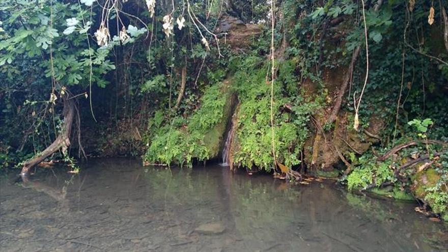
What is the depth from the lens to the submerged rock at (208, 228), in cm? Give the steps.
Opposite edges: (194, 229), (225, 228)
Physical span parallel to the image plane ≈ 37.9 cm
Span in the image = sqrt((225 - 194)^2 + (229 - 228)^2) = 31 px
Focal length ≈ 350 px
Depth = focal length * physical span / span in the image = 350 * 37.9 / 31 = 427.9 cm
